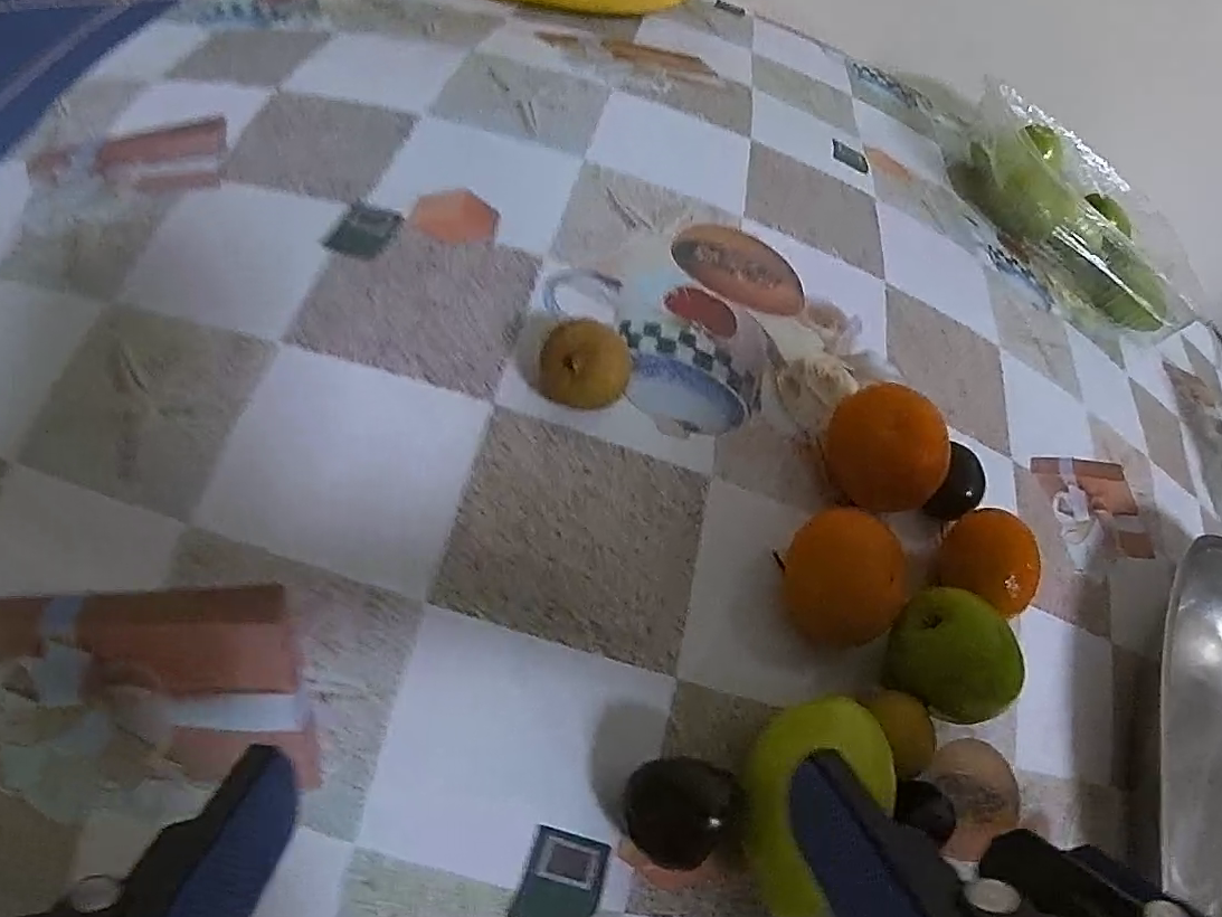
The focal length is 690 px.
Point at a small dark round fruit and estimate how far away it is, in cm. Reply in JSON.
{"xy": [964, 487], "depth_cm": 19.7}
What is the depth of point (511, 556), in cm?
17.6
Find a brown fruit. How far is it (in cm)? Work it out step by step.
Position in the image: (585, 360)
Edge pixels: (539, 364), (631, 364)
Size in pixels = 631 - 539 = 92 px
True size ≈ 2.5 cm
Distance = focal length × true size / size in pixels = 690 × 2.5 / 92 = 18.8 cm
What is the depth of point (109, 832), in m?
0.13
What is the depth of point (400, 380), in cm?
18.8
